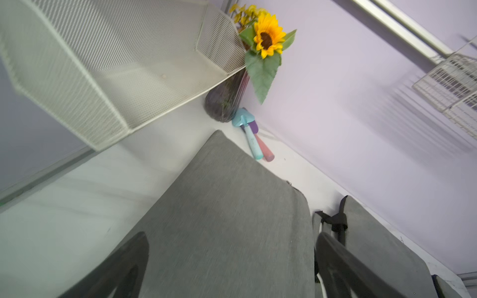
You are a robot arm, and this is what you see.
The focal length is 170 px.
<question>Depth of the fabric at (226, 227) from the viewer? Roughly is fine.</question>
<answer>27 cm.</answer>
